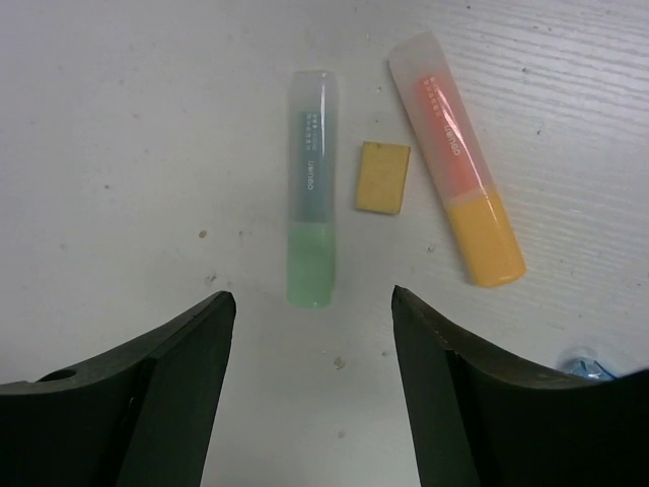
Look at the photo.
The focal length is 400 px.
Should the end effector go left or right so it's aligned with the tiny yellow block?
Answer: right
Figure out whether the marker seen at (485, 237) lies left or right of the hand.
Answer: right
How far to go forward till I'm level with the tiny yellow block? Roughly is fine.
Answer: 7 cm
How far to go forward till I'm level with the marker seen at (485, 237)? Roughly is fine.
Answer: 4 cm
